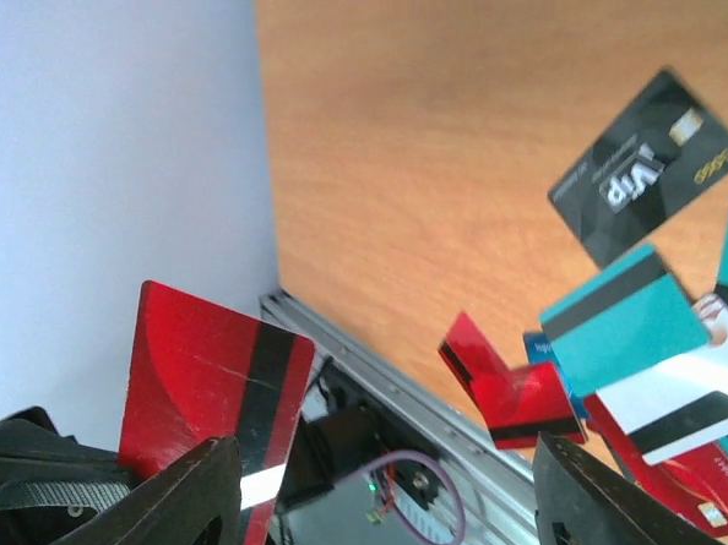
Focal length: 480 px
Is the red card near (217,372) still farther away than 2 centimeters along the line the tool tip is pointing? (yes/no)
Yes
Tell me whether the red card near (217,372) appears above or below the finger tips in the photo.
Above
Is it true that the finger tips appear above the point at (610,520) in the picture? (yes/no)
Yes
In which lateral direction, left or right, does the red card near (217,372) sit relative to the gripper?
Left
